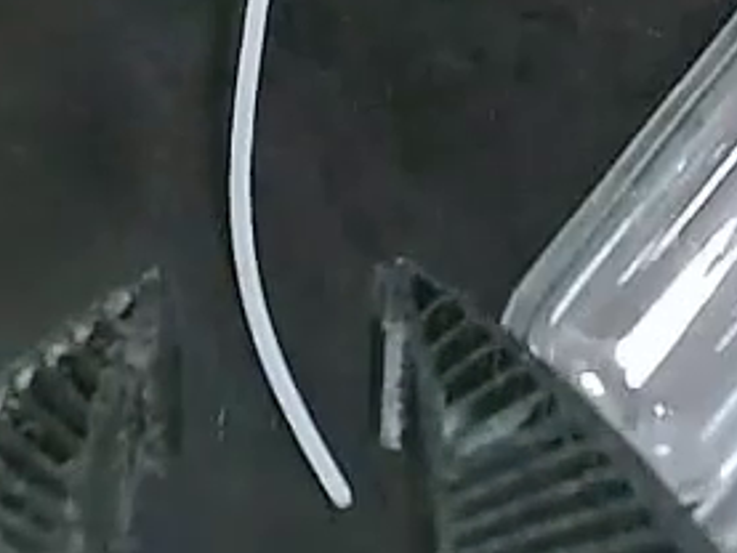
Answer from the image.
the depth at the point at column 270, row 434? 20.2 centimeters
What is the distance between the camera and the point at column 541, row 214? 20.6 centimeters
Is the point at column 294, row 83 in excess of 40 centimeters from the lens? no
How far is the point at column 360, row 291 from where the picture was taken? 20.2 centimeters
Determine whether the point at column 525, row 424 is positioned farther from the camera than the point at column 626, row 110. no
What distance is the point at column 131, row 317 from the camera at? 12.7 centimeters
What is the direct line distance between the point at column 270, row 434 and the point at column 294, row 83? 5.8 centimeters
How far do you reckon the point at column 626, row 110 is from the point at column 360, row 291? 5.5 centimeters
